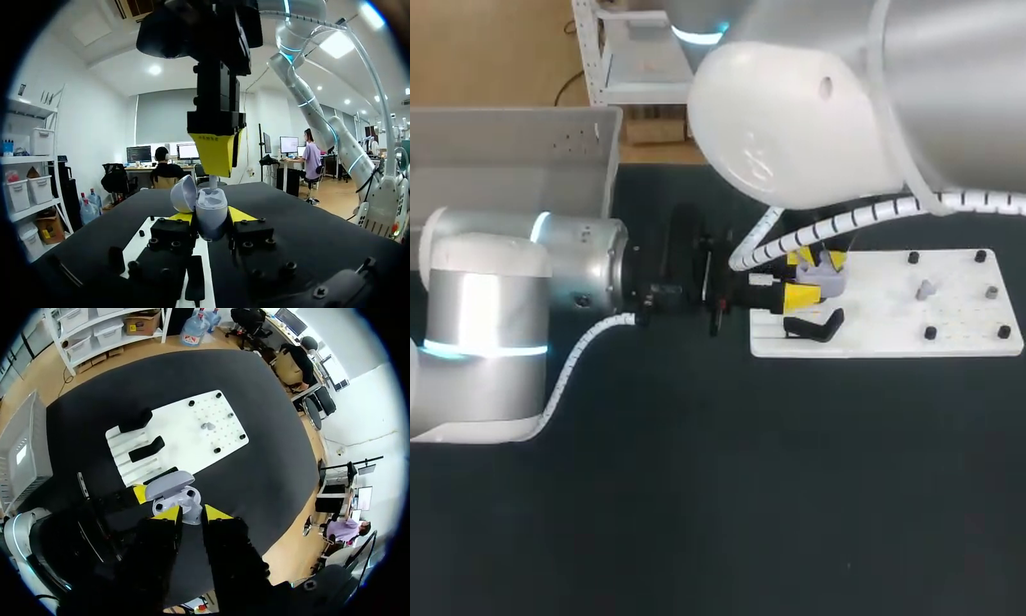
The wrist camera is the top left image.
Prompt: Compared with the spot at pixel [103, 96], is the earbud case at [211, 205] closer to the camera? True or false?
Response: True

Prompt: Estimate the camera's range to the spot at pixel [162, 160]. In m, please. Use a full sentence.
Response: Seen from the camera, the spot at pixel [162, 160] lies at a depth of 1.678 m.

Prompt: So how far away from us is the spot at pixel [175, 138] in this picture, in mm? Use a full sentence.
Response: The estimated depth of the spot at pixel [175, 138] from the camera is 2834 mm.

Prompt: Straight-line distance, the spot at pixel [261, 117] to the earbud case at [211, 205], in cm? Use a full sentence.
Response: The distance separating the spot at pixel [261, 117] and the earbud case at [211, 205] is roughly 317.3 cm.

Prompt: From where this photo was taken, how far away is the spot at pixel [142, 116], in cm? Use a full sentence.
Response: The range from the camera to the spot at pixel [142, 116] is 276.2 cm.

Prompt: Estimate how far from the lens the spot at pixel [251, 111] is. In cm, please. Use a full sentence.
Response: In this image, the depth of the spot at pixel [251, 111] is roughly 299.7 cm.

